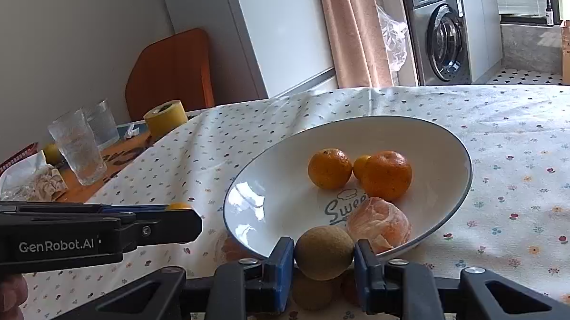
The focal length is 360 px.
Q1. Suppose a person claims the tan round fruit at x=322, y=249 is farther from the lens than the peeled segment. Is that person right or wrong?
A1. wrong

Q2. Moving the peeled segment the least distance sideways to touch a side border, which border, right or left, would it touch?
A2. right

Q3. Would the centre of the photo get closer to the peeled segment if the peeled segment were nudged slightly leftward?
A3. yes

